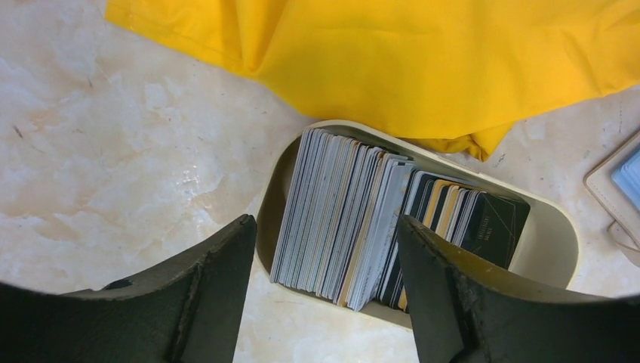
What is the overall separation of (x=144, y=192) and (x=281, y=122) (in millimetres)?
101

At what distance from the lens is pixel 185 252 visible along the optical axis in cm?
10.1

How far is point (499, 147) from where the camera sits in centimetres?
21.9

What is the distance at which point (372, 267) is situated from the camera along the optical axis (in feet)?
0.591

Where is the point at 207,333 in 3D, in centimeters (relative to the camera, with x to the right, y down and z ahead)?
(-3.3, 4.2, 9.0)

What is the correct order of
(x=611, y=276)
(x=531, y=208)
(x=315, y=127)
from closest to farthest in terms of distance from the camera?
(x=315, y=127) < (x=531, y=208) < (x=611, y=276)

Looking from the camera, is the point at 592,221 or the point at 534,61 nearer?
the point at 534,61

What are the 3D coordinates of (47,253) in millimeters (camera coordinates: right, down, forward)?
(-188, 49, 218)

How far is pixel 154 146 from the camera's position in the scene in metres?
0.209

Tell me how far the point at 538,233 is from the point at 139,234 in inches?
10.82

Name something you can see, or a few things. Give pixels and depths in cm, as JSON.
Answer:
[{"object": "beige oval tray", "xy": [555, 235], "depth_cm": 21.2}, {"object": "credit cards", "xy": [355, 219], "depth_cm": 16.9}]

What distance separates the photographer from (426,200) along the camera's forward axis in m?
0.194

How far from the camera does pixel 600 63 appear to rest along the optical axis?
193 millimetres

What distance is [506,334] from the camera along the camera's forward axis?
5.9 centimetres

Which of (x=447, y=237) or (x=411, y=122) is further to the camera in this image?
(x=447, y=237)

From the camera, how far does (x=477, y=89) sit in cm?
16.5

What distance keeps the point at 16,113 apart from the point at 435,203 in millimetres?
266

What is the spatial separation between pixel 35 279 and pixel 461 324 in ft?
0.895
